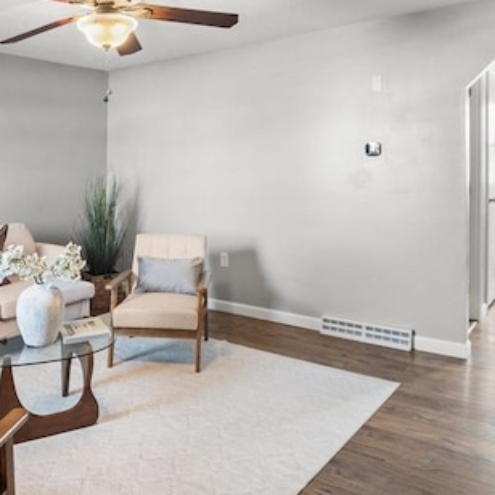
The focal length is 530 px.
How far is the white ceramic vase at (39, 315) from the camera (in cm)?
277.9
